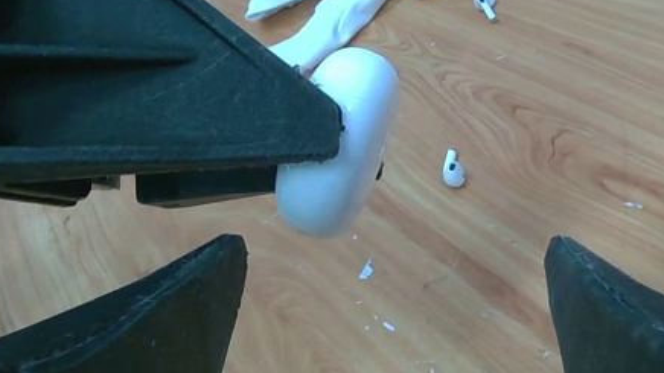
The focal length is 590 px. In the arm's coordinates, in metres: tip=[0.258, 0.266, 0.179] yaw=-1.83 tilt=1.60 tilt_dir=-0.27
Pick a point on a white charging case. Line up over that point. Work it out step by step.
White charging case: pixel (323, 197)
Going straight down, the gripper lands at: (393, 252)
Offset right in the image ≈ -0.007 m
Offset up in the image ≈ -0.003 m
Image right, in the arm's axes = (cos(yaw), sin(yaw)) = (cos(-1.83), sin(-1.83)) = (-0.256, -0.967)
Image up, in the arm's axes = (-sin(yaw), cos(yaw)) = (0.967, -0.256)
Move = offset right * image right + offset up * image up = -0.007 * (-0.256, -0.967) + (-0.003) * (0.967, -0.256) = (-0.001, 0.008) m
Goal = tip + move = (0.258, 0.266) + (-0.001, 0.008) = (0.257, 0.274) m
Distance to move = sqrt((-0.001)^2 + 0.008^2) = 0.008 m
Lined up before moving (within 0.02 m)? 0.008 < 0.02, so yes
